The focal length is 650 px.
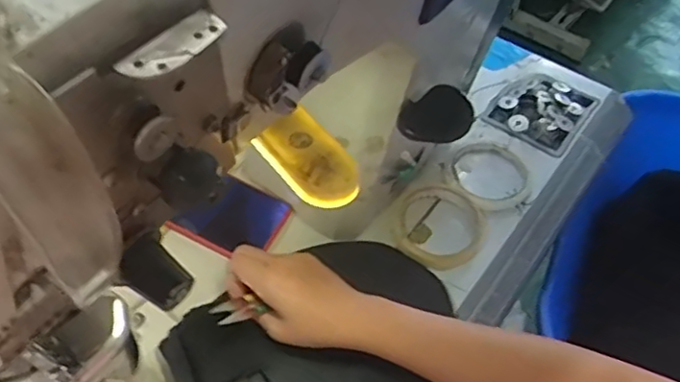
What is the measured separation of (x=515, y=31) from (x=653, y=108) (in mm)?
1216

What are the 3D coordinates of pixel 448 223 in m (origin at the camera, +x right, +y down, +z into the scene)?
(0.110, 0.033, 0.662)

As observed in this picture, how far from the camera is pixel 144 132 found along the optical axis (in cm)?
20.1

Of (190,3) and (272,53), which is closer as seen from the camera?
(190,3)

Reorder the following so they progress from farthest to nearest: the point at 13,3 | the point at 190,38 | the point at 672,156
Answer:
the point at 672,156
the point at 190,38
the point at 13,3

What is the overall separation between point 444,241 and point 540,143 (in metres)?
0.178

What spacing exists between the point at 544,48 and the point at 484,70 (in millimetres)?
1322

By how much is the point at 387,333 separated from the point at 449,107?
0.184 meters

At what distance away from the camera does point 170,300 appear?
0.260 metres

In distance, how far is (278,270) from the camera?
52.9cm

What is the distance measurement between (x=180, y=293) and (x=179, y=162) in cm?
6.5

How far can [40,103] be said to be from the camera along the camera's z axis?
15.1cm

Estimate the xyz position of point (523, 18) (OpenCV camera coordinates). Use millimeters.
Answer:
(557, -522, 1970)

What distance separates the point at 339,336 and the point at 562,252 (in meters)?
0.356

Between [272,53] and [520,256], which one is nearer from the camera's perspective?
[272,53]

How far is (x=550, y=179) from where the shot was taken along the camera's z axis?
0.685 metres

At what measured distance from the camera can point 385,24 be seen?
1.107 ft

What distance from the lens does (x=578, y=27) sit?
6.573 feet

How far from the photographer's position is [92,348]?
1.235 feet

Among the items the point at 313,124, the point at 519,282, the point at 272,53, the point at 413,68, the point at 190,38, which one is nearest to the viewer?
the point at 190,38

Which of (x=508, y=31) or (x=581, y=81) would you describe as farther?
(x=508, y=31)

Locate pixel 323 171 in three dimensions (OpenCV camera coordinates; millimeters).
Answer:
(-8, -10, 322)

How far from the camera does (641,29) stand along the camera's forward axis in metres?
2.064
